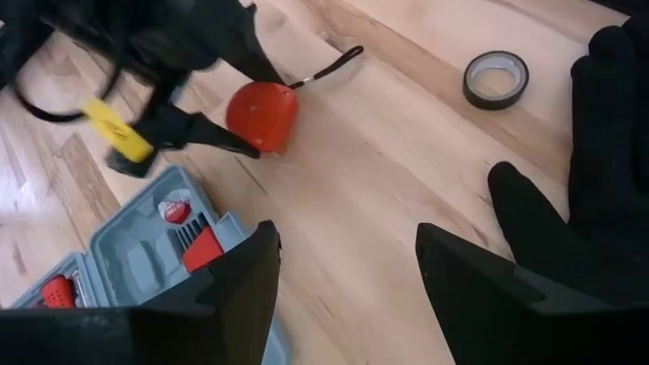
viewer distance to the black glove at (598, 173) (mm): 191
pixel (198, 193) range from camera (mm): 285
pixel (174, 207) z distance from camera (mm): 298
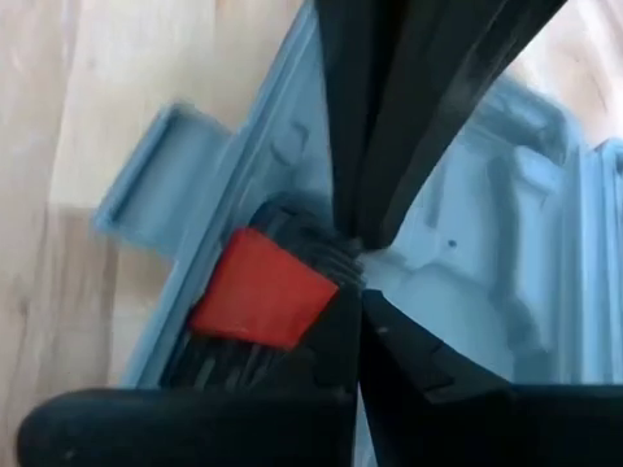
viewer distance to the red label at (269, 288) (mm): 108
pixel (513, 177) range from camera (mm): 161
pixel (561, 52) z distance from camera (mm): 239
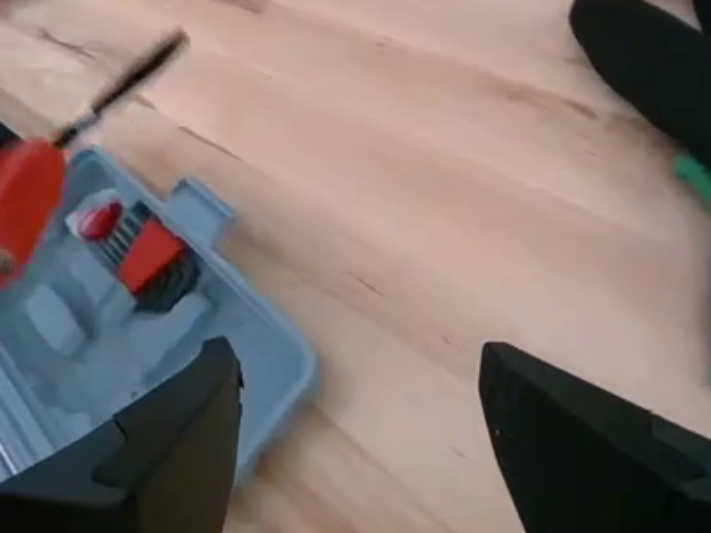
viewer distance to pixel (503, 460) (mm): 99
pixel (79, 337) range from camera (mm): 293
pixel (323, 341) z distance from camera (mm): 259
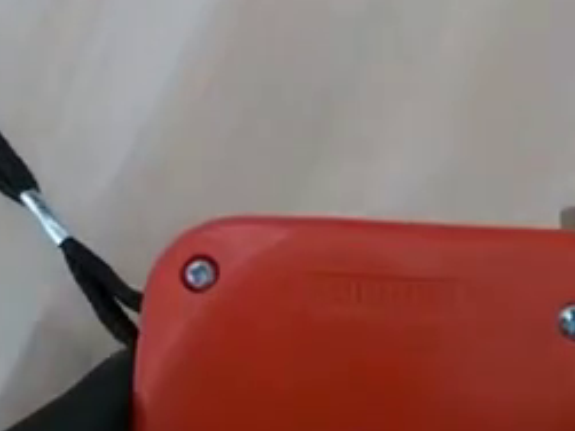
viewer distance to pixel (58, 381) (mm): 119
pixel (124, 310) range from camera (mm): 124
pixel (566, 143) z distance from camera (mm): 135
